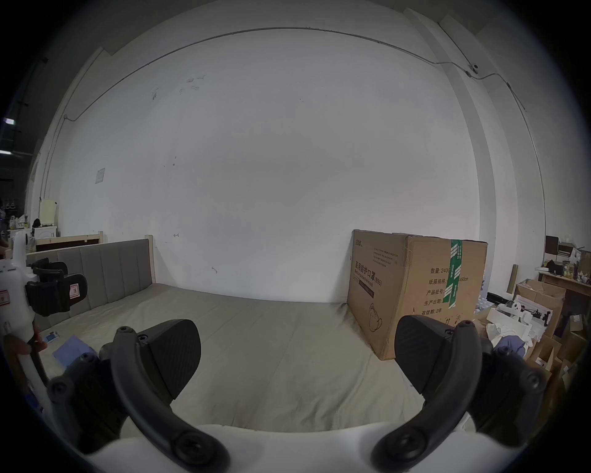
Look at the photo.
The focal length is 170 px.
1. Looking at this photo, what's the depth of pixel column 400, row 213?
I'd estimate 108.5 centimeters.
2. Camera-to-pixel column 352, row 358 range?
The camera is 55.4 centimeters from pixel column 352, row 358.
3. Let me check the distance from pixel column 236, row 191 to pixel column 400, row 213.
Approximately 113.3 centimeters.
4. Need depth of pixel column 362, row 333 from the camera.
Roughly 73.5 centimeters from the viewpoint.
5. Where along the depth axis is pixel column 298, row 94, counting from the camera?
Roughly 104.2 centimeters from the viewpoint.
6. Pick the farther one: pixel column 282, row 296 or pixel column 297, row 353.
Pixel column 282, row 296 sits farther back.
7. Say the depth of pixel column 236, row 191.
It's roughly 109.1 centimeters from the lens.
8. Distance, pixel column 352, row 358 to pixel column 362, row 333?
21.0 centimeters or so.
